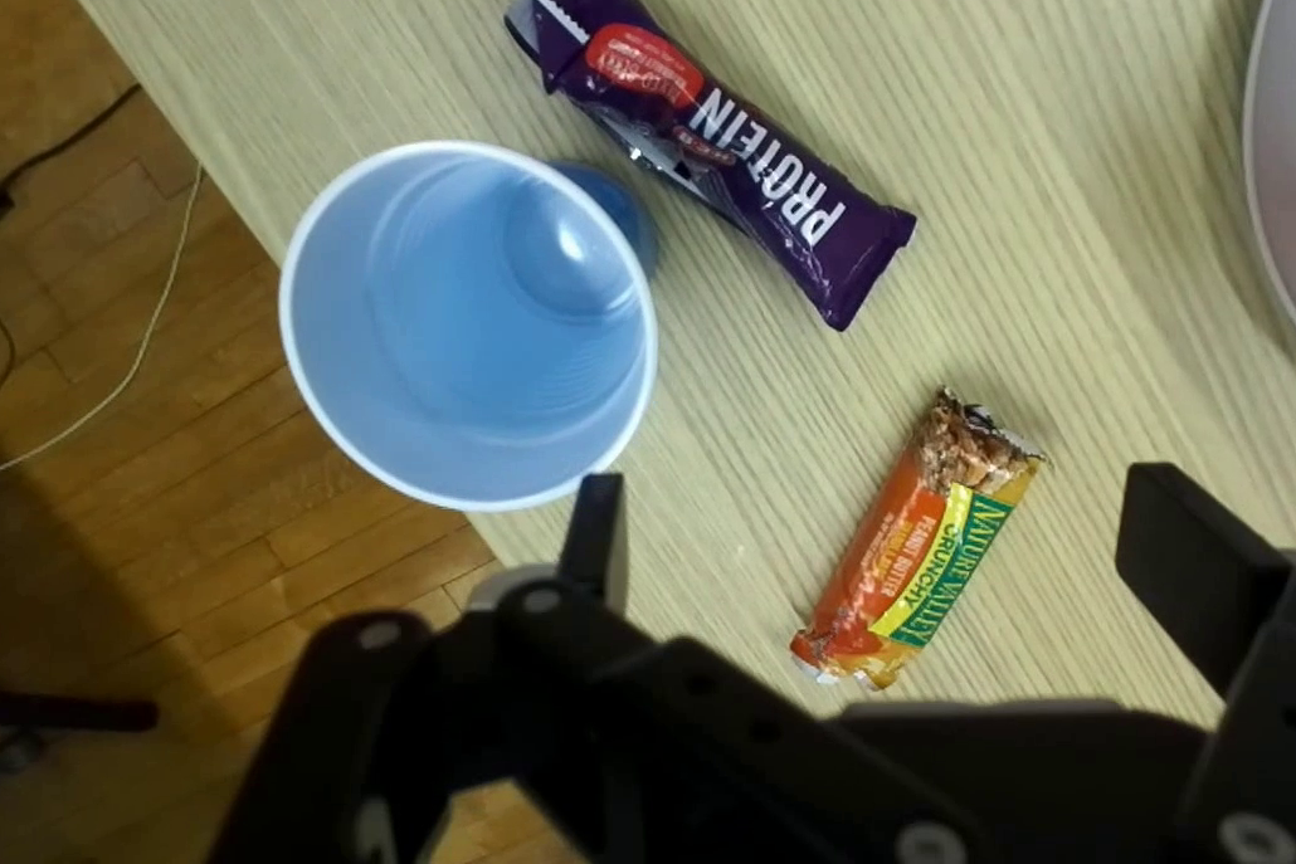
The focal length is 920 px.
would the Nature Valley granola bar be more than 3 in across no
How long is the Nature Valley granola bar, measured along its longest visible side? Estimated 4.6 in.
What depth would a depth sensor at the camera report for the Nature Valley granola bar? Roughly 13.0 in from the viewpoint.
